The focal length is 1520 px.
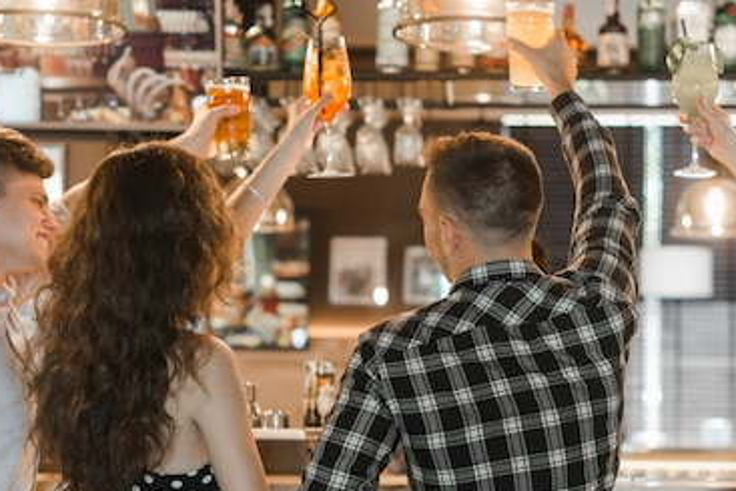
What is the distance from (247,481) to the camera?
2.20 metres

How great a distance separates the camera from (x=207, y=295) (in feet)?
7.54

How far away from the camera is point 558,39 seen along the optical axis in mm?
2892

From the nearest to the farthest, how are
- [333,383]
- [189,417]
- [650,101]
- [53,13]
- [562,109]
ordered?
[189,417], [562,109], [53,13], [333,383], [650,101]

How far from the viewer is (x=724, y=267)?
8576 millimetres

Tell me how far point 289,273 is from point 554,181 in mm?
1543

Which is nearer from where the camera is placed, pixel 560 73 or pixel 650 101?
pixel 560 73

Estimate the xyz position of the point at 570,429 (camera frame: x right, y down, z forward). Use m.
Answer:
(0.30, 0.27, 2.25)

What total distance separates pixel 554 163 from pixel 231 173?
2.43m

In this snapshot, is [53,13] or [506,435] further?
[53,13]

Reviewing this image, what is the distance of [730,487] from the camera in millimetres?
3303

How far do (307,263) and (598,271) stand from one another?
558 cm

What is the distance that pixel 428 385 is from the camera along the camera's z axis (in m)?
2.23

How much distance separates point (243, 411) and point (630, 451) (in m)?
6.09

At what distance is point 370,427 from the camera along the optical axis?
2240 millimetres

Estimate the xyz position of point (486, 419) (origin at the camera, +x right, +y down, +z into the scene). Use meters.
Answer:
(0.17, 0.26, 2.23)

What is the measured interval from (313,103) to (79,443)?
3.75 ft

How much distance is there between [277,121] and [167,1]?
1.11m

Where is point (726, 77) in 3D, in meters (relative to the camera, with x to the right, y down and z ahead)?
(1.14, -0.54, 4.84)

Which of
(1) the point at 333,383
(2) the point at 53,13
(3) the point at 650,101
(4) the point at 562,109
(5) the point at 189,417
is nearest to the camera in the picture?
(5) the point at 189,417

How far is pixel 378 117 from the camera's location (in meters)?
5.13

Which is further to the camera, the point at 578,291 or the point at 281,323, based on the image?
the point at 281,323

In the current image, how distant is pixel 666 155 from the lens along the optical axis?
849cm
